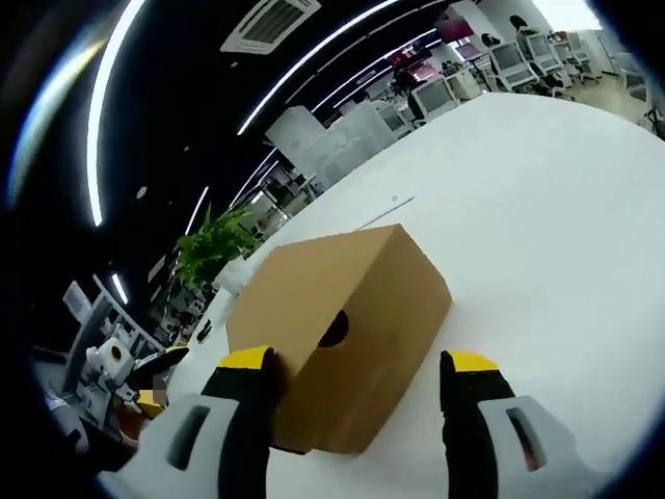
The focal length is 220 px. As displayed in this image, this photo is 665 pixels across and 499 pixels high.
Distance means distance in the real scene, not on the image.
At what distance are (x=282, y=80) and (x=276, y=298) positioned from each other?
4.331m

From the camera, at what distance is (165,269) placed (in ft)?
13.151

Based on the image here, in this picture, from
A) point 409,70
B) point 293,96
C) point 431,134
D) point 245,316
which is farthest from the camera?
point 293,96

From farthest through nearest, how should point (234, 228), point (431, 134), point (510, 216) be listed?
point (234, 228), point (431, 134), point (510, 216)

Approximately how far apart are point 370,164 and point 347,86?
551.5 cm

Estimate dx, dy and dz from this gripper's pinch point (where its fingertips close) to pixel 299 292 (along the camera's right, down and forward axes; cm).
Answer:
(-4.9, -2.5, 3.8)

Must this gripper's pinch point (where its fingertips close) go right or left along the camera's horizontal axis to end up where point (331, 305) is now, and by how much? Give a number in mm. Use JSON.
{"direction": "left", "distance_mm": 20}

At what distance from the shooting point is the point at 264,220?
496.6cm

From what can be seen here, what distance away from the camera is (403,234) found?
0.131 metres

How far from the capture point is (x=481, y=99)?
52.2cm

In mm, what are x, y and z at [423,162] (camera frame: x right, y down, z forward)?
(170, -205, 446)

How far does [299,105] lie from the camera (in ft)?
15.572

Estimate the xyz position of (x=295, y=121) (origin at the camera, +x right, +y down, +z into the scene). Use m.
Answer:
(-1.329, -3.327, 4.664)

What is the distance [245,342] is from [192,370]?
78.1cm

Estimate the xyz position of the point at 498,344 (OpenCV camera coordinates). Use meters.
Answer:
(0.104, 0.063, 0.115)

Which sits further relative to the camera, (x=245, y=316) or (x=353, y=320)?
(x=245, y=316)

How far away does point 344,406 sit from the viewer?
0.105 meters

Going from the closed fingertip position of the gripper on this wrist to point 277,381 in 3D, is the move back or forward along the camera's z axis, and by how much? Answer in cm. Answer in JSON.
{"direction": "back", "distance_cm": 2.7}

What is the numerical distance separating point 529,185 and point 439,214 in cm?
13.2

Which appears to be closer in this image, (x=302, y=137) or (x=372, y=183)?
(x=372, y=183)

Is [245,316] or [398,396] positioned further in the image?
[245,316]

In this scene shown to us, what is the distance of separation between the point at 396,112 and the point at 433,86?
2.432 ft

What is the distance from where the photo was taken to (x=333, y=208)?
2.231 ft

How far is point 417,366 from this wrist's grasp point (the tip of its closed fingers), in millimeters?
51

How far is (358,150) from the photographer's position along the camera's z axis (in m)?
0.961

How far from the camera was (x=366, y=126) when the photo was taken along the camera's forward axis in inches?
35.38

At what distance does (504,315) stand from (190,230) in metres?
5.990
